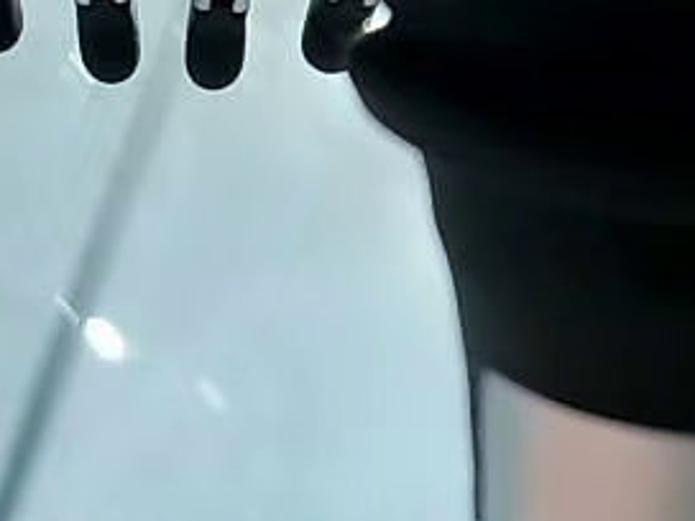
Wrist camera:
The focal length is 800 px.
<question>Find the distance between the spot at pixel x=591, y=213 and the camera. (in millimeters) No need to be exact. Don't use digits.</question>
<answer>sixty-one millimetres</answer>
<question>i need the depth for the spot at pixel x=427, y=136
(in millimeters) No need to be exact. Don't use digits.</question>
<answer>sixty-seven millimetres</answer>
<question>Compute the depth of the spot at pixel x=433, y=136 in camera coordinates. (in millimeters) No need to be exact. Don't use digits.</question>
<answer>sixty-six millimetres</answer>
